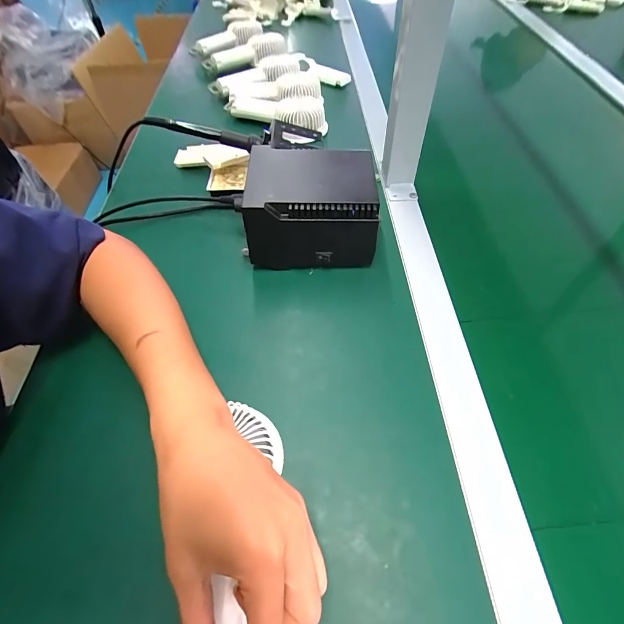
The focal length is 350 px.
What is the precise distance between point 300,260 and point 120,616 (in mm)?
344

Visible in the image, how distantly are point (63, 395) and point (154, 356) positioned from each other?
15.6 centimetres

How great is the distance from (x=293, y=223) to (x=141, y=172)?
0.412 meters

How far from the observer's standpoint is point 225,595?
0.219 metres

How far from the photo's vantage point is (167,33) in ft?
3.762

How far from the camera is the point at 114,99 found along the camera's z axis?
1.100m

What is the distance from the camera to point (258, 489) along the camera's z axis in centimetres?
20.4

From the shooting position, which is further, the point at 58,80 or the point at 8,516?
the point at 58,80

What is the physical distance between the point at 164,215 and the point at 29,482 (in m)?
0.330

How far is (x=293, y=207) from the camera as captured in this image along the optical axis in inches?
14.21

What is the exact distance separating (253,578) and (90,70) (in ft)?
4.588

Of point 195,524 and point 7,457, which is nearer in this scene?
point 195,524

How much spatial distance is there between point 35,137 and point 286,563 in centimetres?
222.0

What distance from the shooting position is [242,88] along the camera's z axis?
0.648 m

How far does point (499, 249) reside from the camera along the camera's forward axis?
592 millimetres

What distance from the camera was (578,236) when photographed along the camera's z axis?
54.9cm

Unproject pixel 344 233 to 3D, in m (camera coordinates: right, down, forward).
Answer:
(0.034, -0.084, 0.376)

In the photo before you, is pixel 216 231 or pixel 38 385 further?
pixel 216 231

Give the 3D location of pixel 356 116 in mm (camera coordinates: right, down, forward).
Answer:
(87, -379, 684)

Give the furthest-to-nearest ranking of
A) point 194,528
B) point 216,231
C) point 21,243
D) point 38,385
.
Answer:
1. point 216,231
2. point 38,385
3. point 21,243
4. point 194,528

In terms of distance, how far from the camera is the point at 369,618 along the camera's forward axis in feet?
0.779

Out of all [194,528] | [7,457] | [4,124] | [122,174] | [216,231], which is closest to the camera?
[194,528]

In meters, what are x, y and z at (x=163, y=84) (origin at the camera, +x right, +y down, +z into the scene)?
(-0.419, -0.642, 0.994)
